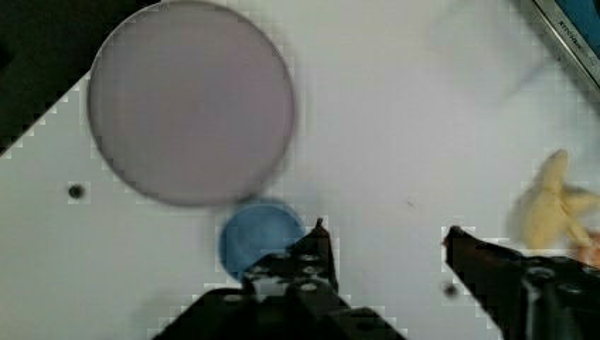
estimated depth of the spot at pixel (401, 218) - 0.543 m
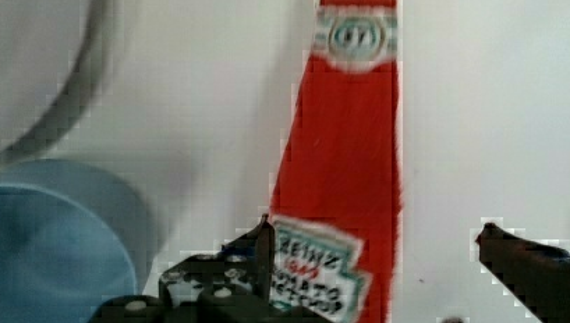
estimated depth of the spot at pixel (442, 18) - 0.236 m
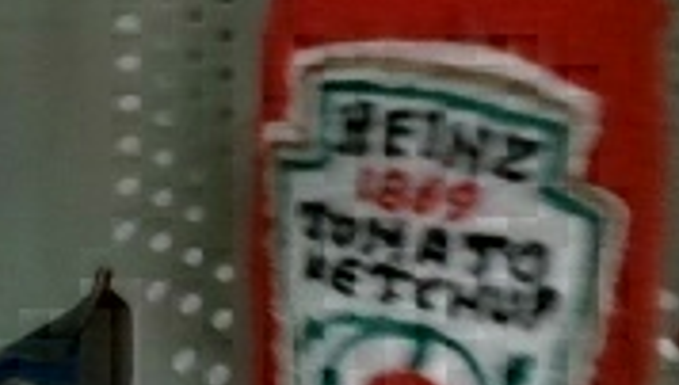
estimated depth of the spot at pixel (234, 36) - 0.200 m
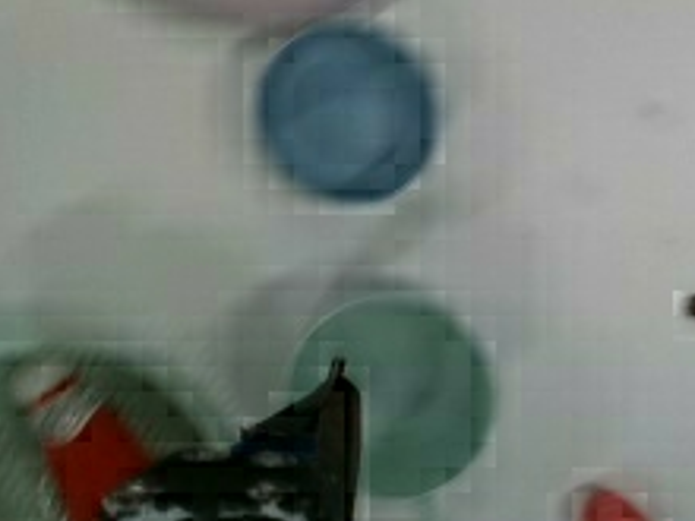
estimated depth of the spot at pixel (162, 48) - 0.608 m
